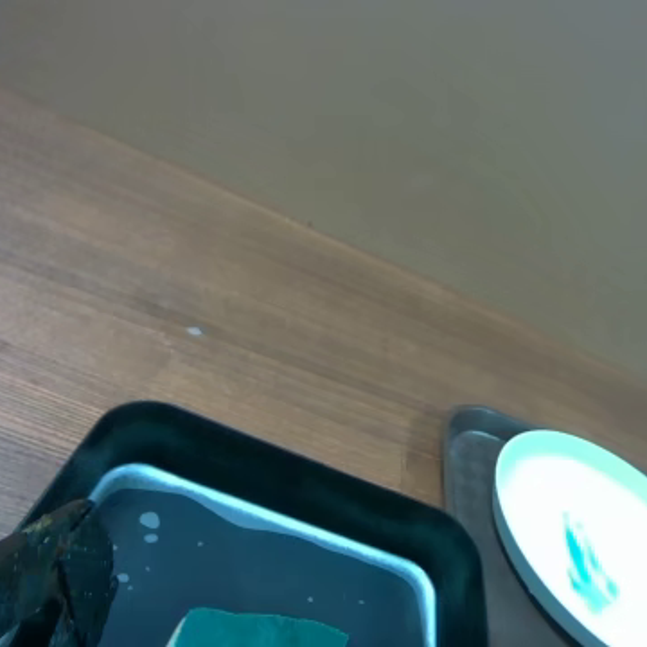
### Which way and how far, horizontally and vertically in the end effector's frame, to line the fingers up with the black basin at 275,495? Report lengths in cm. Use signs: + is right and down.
(-6.2, 13.0)

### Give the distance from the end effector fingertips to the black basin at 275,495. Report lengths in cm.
20.8

